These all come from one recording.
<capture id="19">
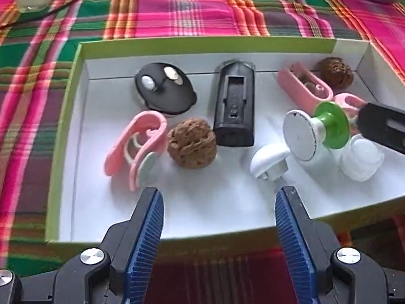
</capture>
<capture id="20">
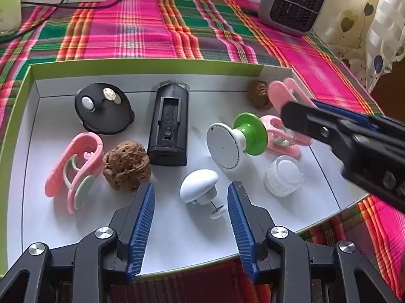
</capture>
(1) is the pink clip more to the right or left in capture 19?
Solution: left
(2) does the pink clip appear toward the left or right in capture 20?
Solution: left
